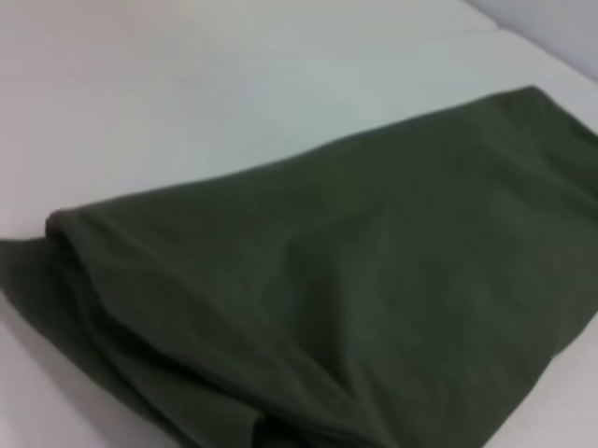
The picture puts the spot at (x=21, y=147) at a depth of 0.335 m.
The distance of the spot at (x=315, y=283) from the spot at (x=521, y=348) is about 0.134 m.
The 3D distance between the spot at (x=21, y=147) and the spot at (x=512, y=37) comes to 0.748 m.
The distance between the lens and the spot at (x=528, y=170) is 0.508 m.
